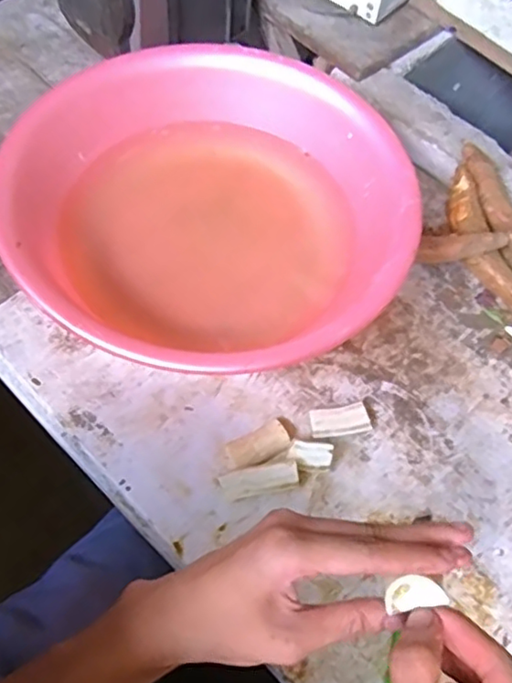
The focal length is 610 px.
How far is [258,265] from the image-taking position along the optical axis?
68.9cm

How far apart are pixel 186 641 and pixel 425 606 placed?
123mm

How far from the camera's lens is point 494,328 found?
0.69m

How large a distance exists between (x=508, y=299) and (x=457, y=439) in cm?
17.7

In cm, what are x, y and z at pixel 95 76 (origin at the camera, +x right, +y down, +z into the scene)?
(-17.9, -29.6, 67.9)

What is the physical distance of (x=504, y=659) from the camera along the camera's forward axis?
0.920ft

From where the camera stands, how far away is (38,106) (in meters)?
0.65

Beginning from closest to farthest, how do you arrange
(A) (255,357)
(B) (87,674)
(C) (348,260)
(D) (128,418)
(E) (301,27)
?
1. (B) (87,674)
2. (A) (255,357)
3. (D) (128,418)
4. (C) (348,260)
5. (E) (301,27)

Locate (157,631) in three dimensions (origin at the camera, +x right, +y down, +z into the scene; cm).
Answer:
(-5.2, 15.2, 31.9)

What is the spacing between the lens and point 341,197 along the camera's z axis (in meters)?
0.71

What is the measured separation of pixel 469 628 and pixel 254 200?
0.53 meters

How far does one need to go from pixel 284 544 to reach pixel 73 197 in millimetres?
488

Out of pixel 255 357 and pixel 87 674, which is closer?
pixel 87 674

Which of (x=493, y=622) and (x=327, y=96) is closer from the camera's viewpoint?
(x=493, y=622)

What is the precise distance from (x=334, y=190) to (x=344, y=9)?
354 mm

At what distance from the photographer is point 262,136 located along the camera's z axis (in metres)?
0.73

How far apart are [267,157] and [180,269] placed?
17.7cm

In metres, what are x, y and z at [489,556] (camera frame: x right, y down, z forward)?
(0.214, 0.197, 0.564)

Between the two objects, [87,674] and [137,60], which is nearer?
[87,674]

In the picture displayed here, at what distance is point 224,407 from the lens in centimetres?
61.1

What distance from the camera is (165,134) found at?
0.73 m

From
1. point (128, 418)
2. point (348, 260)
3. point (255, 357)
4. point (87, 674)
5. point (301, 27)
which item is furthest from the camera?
point (301, 27)

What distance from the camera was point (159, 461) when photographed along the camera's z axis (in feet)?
1.89
